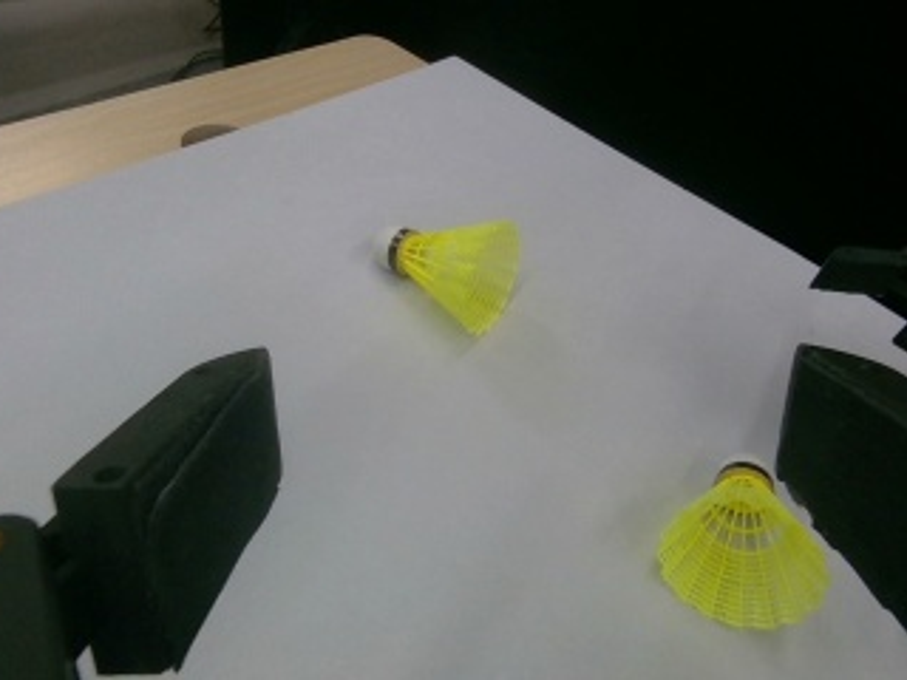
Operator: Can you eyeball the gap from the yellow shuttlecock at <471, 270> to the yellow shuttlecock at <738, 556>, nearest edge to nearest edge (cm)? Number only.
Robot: 14
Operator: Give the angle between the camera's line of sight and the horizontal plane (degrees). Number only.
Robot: 47
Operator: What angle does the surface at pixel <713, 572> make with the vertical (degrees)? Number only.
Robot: 79
